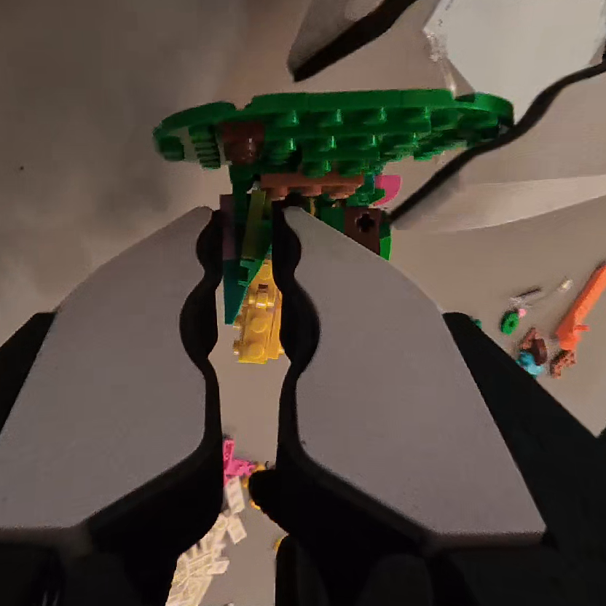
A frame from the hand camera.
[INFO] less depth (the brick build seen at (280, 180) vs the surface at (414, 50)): brick build seen at (280, 180)
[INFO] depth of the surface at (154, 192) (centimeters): 22
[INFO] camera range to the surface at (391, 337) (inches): 4
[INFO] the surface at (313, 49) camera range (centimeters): 12
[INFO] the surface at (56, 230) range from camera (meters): 0.20
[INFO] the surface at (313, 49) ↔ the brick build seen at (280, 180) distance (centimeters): 3
